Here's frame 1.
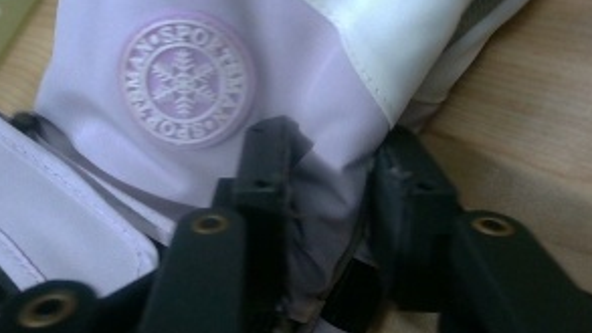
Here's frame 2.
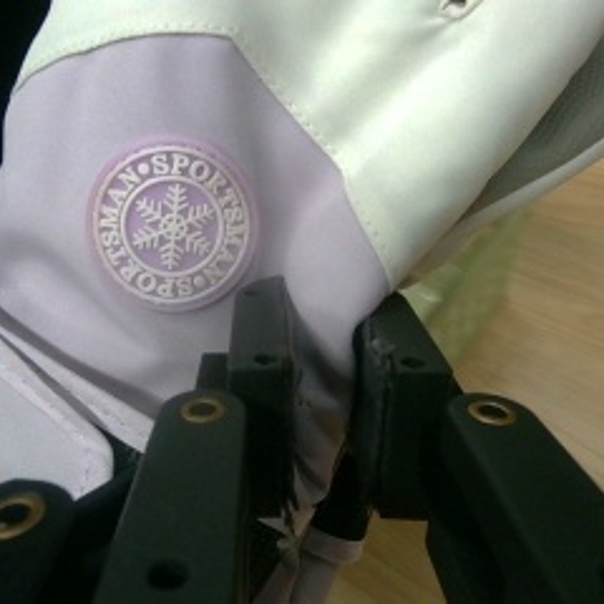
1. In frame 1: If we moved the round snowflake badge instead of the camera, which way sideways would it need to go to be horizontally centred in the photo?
right
